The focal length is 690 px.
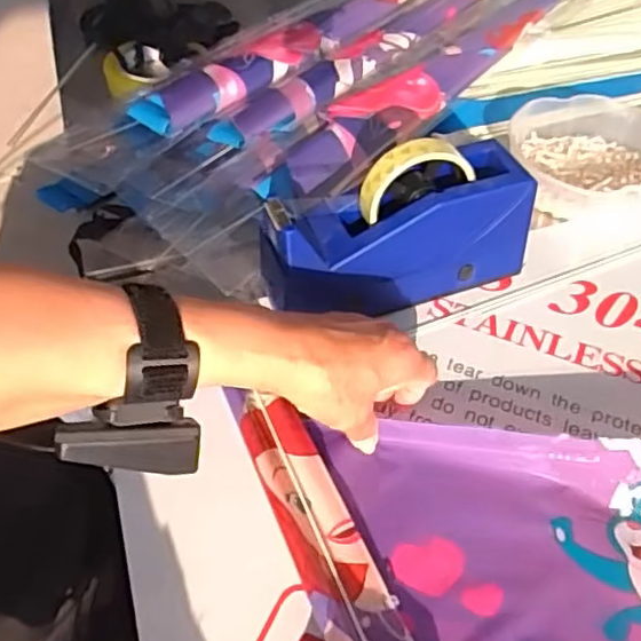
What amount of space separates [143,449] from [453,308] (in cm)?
27.7

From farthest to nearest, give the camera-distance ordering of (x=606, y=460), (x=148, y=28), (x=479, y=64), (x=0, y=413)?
(x=148, y=28), (x=479, y=64), (x=606, y=460), (x=0, y=413)

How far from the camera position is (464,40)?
0.719 metres

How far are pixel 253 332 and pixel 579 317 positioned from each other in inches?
11.38

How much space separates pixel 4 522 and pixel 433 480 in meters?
0.263

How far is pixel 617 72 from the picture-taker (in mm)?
774

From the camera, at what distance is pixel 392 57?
69.6 centimetres

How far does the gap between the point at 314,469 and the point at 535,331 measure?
0.681ft

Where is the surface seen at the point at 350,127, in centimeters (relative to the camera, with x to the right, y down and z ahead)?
(2.9, -17.6, 61.6)

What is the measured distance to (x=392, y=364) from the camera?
0.403 m

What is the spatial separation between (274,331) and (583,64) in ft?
2.011

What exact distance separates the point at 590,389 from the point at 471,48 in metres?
0.412

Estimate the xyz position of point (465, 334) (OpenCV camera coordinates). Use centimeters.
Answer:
(11.2, 1.0, 52.1)

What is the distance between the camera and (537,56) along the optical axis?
2.545 feet

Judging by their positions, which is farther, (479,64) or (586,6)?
(586,6)

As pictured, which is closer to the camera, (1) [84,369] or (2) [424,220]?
(1) [84,369]

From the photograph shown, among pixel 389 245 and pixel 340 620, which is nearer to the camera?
pixel 340 620

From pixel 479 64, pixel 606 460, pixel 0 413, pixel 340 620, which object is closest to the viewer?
pixel 0 413

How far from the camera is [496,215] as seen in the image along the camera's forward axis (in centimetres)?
50.0

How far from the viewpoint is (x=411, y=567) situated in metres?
0.405

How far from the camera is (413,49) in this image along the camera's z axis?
2.317 feet

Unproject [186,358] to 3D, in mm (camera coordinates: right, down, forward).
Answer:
(-65, 18, 342)

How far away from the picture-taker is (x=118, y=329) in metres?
0.327
